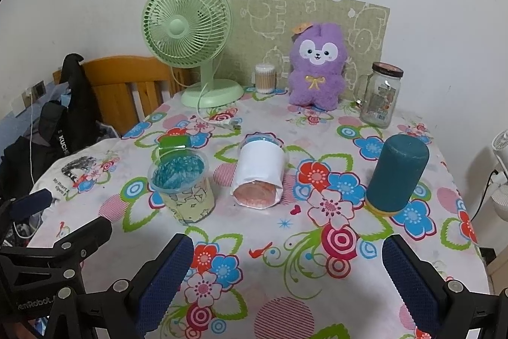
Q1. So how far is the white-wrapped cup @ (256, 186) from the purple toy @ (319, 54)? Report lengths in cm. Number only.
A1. 37.0

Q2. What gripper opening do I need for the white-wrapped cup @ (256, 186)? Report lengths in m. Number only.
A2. 0.060

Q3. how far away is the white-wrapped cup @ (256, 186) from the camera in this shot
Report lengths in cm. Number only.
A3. 28.2

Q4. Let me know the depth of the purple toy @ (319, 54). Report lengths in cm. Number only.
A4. 48.5

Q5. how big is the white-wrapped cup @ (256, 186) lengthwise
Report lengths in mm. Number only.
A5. 91

